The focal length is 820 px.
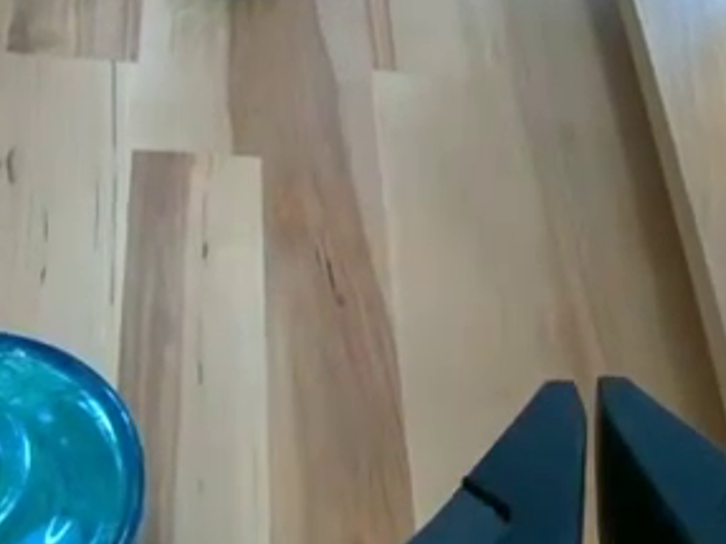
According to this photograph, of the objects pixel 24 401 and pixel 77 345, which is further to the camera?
pixel 77 345

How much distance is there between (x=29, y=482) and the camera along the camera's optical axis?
0.170 m

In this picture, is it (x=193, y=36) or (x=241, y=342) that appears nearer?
(x=241, y=342)

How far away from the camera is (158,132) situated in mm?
315

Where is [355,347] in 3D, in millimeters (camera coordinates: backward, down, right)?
(-287, 26, -1)

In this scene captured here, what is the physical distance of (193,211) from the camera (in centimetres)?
30.2

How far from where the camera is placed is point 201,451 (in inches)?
10.31

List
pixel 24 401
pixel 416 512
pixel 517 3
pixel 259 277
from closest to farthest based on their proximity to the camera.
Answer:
1. pixel 24 401
2. pixel 416 512
3. pixel 259 277
4. pixel 517 3

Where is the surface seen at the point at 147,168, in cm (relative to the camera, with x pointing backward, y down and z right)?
(-30.7, -3.7, -7.3)

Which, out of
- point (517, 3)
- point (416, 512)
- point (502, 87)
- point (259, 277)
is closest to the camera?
point (416, 512)

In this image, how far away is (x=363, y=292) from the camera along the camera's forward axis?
298 mm

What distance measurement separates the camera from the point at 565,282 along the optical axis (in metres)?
0.314

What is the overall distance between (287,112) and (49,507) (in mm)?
195

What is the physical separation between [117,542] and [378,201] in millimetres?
173

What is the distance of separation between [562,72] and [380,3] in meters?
0.087

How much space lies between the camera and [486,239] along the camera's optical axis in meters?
0.317

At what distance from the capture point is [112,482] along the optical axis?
17.9 cm

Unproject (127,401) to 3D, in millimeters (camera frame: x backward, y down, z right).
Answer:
(-266, 39, -70)

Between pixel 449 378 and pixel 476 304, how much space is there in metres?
0.032

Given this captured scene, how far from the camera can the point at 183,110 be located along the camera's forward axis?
322mm

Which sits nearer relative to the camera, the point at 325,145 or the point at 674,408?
the point at 674,408

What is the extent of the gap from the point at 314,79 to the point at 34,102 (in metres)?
0.101

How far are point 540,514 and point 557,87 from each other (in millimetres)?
323
